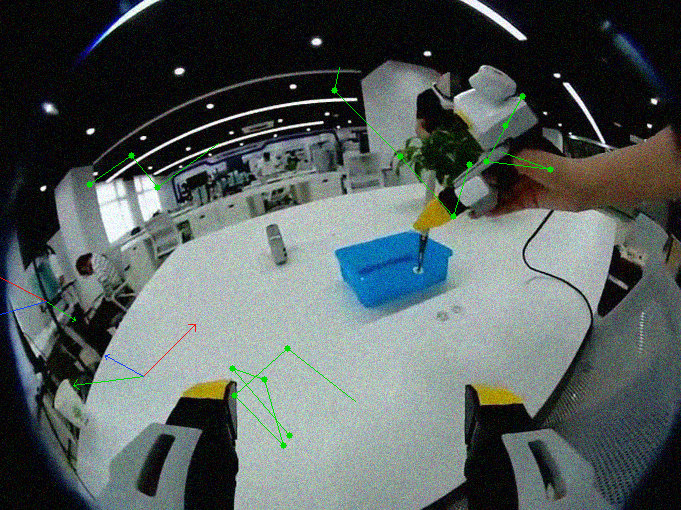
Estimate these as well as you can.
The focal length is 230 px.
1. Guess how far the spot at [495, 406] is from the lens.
0.069 meters
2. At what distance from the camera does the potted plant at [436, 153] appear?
0.611 meters
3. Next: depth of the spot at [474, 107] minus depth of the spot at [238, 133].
-3.976 meters
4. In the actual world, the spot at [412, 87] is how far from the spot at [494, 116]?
3.142 meters
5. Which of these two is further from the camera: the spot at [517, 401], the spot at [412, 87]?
the spot at [412, 87]
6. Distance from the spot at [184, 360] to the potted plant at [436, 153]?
0.829 meters
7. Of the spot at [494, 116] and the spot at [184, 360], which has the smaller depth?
the spot at [494, 116]
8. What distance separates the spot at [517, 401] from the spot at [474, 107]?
0.221 meters
